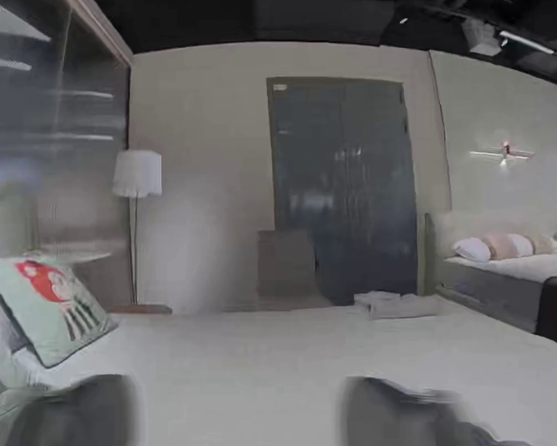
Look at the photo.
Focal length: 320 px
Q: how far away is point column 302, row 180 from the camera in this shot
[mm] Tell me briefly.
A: The camera is separated from point column 302, row 180 by 2974mm.
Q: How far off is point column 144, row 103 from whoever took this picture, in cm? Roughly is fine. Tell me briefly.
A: The estimated depth of point column 144, row 103 from the camera is 283cm.
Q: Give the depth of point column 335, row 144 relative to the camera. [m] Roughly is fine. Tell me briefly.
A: The camera sees point column 335, row 144 at a depth of 3.02m.
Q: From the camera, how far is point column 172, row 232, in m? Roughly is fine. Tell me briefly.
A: Point column 172, row 232 is at a depth of 2.79m.
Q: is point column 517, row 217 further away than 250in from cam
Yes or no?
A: No
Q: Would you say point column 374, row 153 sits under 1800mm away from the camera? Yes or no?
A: No
